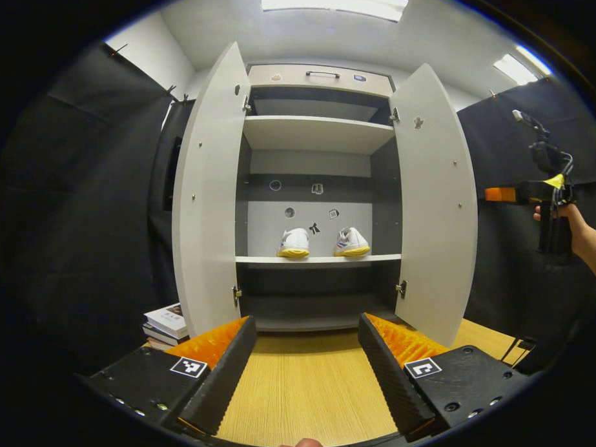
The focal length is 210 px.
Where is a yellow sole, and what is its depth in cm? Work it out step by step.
Position in the image: (294, 254)
Edges: (277, 253), (308, 253)
Size in the image = 308 - 277 = 31 px
Real size ≈ 7.7 cm
Distance from the camera = focal length * real size / size in the image = 210 * 7.7 / 31 = 52.2 cm
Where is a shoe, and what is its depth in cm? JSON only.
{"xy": [351, 244], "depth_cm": 48.1}
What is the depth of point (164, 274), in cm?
79.4
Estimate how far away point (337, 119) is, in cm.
51.7
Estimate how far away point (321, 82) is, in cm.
51.1
